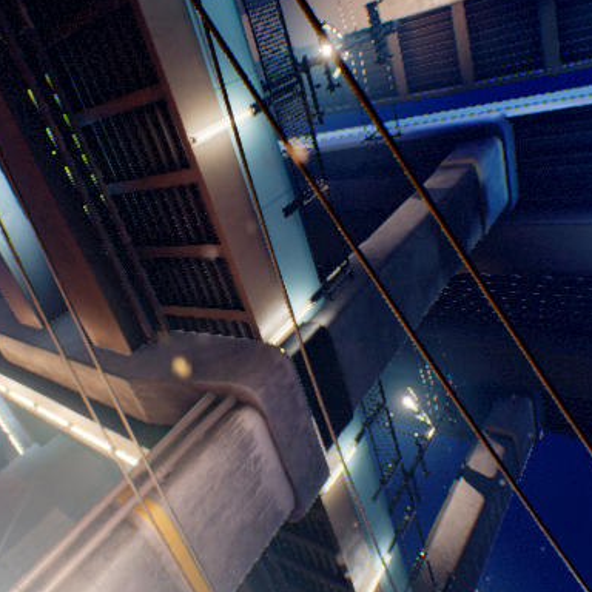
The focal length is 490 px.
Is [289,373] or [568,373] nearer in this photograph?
[289,373]

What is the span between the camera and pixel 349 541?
15.6 metres

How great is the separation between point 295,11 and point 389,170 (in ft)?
27.2

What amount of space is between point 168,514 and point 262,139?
798 cm

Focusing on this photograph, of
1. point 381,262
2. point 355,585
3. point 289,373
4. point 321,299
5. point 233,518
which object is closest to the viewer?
point 233,518

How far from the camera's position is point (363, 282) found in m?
14.0

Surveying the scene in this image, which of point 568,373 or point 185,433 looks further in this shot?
point 568,373

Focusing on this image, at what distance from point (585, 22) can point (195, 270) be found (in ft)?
53.6

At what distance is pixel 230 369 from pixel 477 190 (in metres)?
13.5

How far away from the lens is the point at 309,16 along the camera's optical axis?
2.38 metres

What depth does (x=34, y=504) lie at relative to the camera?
23618 millimetres

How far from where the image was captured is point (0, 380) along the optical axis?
1786 cm

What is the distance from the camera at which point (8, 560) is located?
2104 cm

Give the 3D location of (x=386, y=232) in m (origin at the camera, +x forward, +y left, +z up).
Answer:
(16.42, -2.81, 2.10)

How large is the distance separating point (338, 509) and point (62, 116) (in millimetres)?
13030

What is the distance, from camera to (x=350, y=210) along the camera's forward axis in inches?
1041

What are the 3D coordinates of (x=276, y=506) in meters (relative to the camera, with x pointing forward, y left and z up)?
(11.39, 0.51, -4.73)

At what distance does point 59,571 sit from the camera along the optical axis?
7.79 m

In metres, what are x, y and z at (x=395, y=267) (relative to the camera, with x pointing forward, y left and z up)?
(15.17, -2.85, 0.88)

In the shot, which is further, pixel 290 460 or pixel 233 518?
pixel 290 460

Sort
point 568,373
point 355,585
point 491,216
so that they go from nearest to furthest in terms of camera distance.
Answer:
point 355,585 → point 491,216 → point 568,373

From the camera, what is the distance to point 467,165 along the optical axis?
1951 cm

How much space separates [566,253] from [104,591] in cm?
2133
